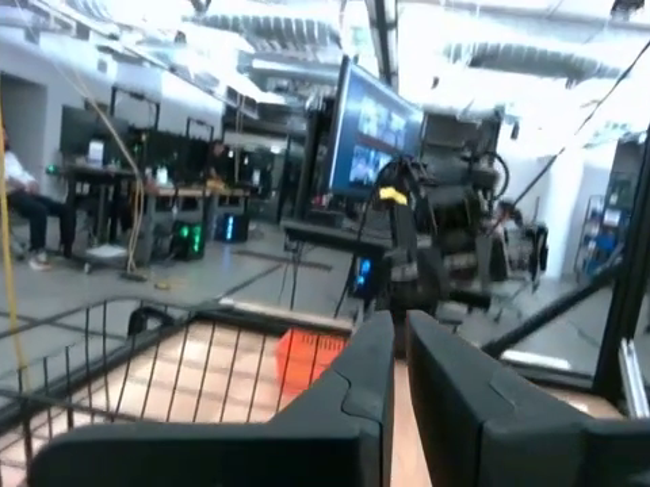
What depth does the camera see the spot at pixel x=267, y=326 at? 79 centimeters.
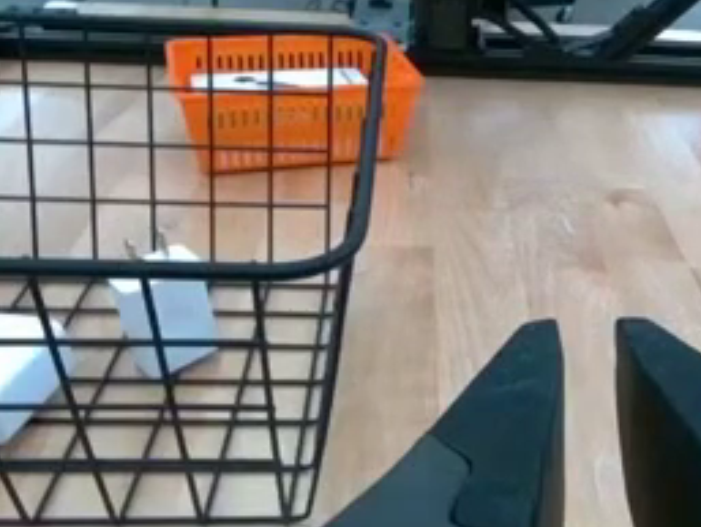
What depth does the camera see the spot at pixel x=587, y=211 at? 52 centimeters.
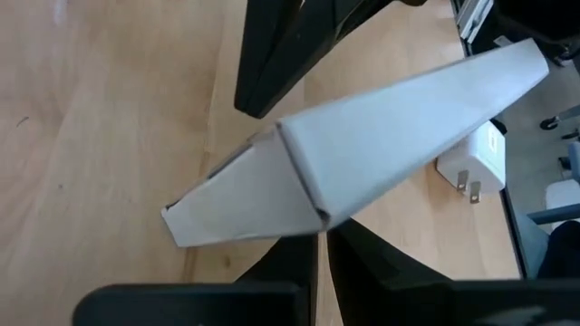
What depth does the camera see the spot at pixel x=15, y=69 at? 10 centimeters.
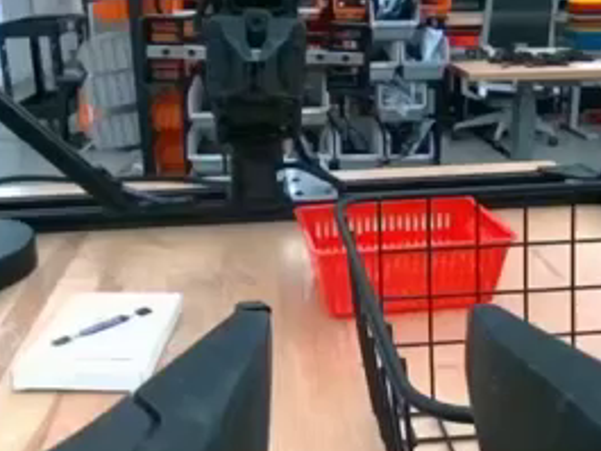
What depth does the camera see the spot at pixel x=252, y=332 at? 9 centimeters.
